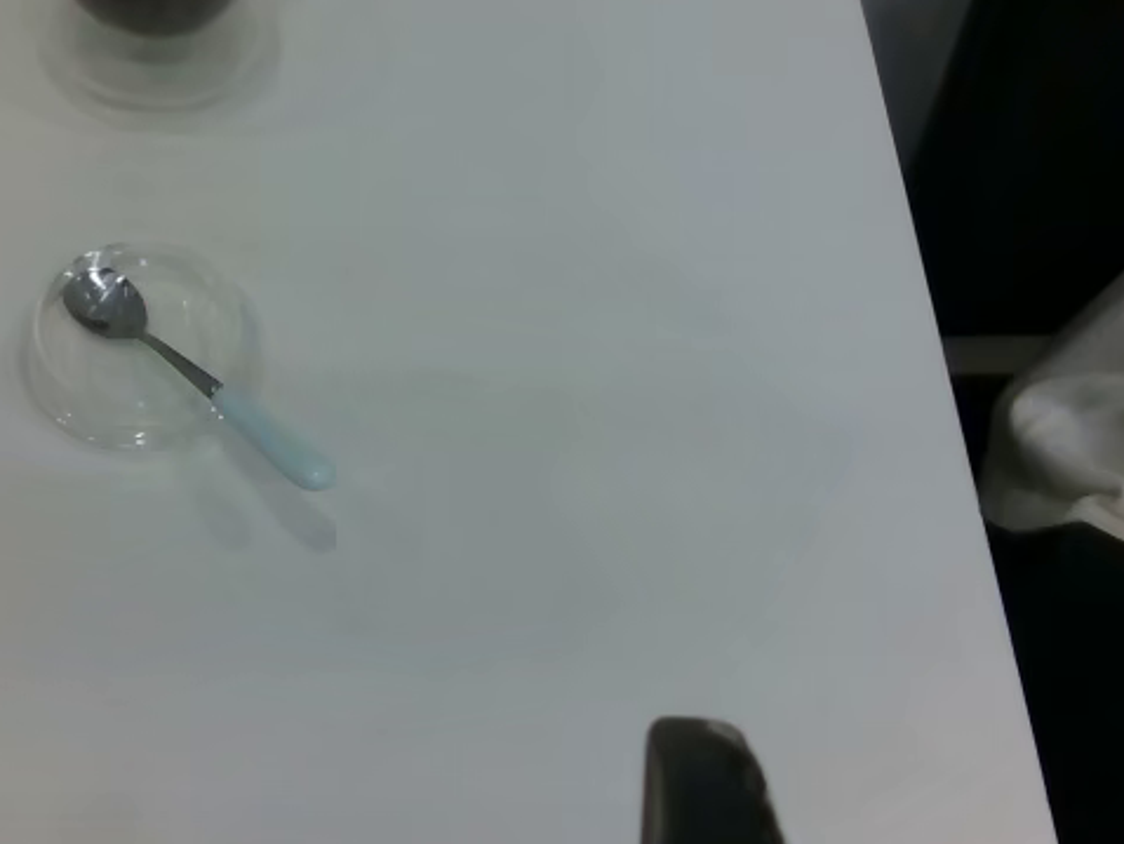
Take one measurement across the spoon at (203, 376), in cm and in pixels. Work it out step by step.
Physical size ≈ 12.4 cm
Edges: (74, 279), (335, 475)
Apparent size = √((335 - 74)² + (475 - 279)²) = 326 px
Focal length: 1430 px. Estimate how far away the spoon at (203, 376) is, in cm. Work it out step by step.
Distance from the camera = focal length · physical size / apparent size = 1430 · 12.4 / 326 = 54.4 cm
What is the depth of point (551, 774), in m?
0.469
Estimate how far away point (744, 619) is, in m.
0.504
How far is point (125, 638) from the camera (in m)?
0.478
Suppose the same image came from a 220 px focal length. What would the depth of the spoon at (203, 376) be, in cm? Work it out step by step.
Distance from the camera = focal length · physical size / apparent size = 220 · 12.4 / 326 = 8.4 cm
